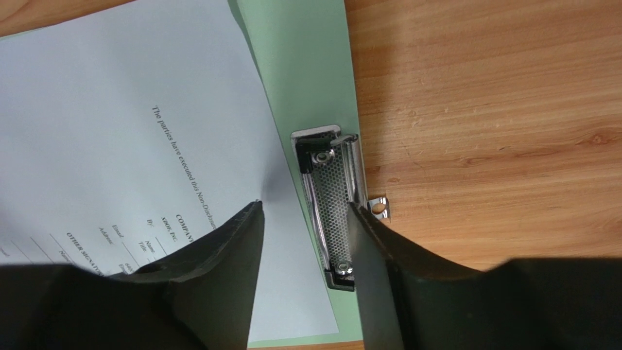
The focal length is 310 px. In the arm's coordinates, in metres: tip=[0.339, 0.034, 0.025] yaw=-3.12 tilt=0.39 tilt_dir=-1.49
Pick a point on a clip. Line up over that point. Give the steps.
Clip: pixel (332, 197)
Where the gripper would land: (306, 203)
Error right in the picture ≈ 0.013 m
Error up in the picture ≈ 0.005 m
Picture right, in the arm's axes = (cos(yaw), sin(yaw)) = (cos(-3.12), sin(-3.12)) = (-1.000, -0.022)
Picture up, in the arm's axes = (-sin(yaw), cos(yaw)) = (0.022, -1.000)
Move = error right × picture right + error up × picture up = 0.013 × (-1.000, -0.022) + 0.005 × (0.022, -1.000) = (-0.013, -0.005) m
Target = tip + move = (0.339, 0.034) + (-0.013, -0.005) = (0.326, 0.029) m
Length of the move = √((-0.013)² + (-0.005)²) = 0.014 m
Lined up already (within 0.02 m)? 0.014 < 0.02, so yes
